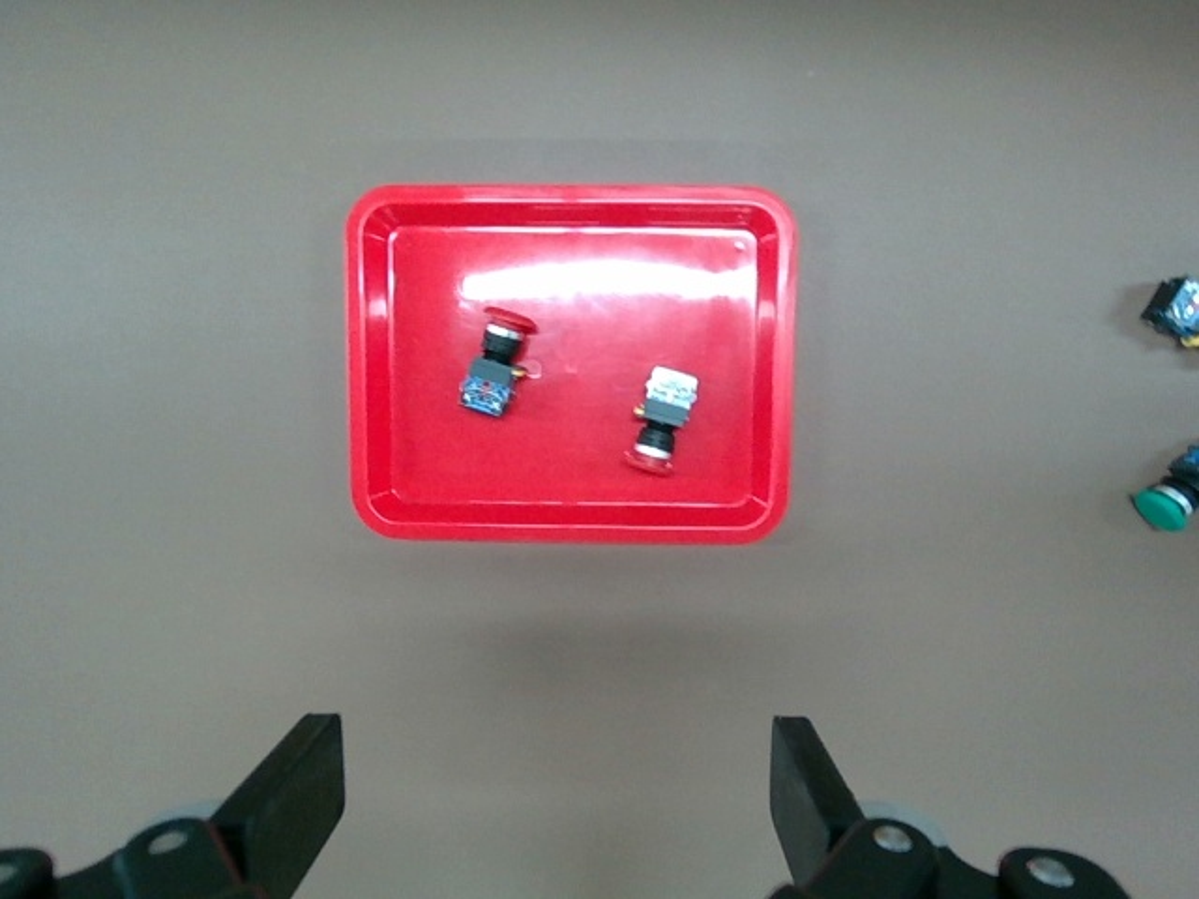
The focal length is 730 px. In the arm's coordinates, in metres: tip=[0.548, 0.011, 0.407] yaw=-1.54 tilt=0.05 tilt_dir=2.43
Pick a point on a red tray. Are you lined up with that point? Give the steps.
Red tray: pixel (634, 280)
Going straight down, the gripper lands at: (611, 470)
Gap right in the picture ≈ 0.021 m
Gap up in the picture ≈ 0.147 m
Picture right, in the arm's axes = (cos(yaw), sin(yaw)) = (cos(-1.54), sin(-1.54)) = (0.031, -1.000)
Picture up, in the arm's axes = (-sin(yaw), cos(yaw)) = (1.000, 0.031)
Move = gap right * picture right + gap up * picture up = 0.021 * (0.031, -1.000) + 0.147 * (1.000, 0.031) = (0.148, -0.016) m
Target = tip + move = (0.548, 0.011) + (0.148, -0.016) = (0.696, -0.005) m
Length of the move = sqrt(0.148^2 + (-0.016)^2) = 0.149 m
Lined up (within 0.02 m)? 0.149 >= 0.02, so no
